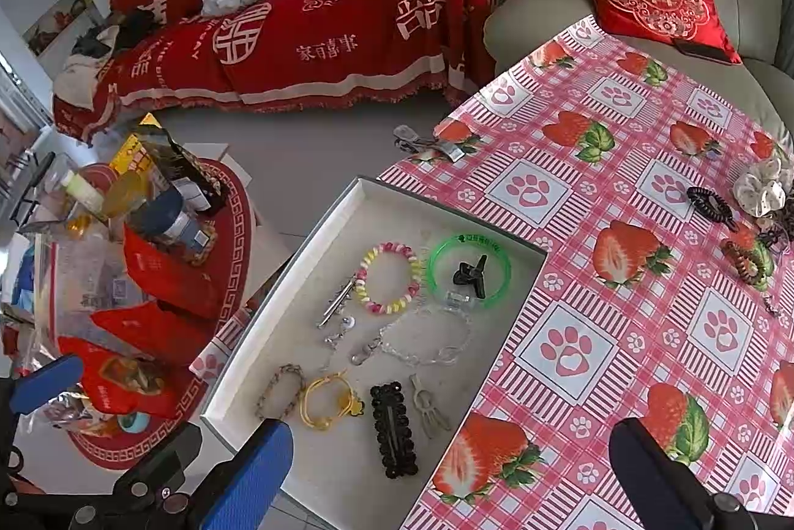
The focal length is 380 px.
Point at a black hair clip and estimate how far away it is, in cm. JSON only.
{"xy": [393, 432], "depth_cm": 29.9}
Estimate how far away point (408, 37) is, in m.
0.823
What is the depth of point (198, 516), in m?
0.060
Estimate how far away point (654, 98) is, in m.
0.437
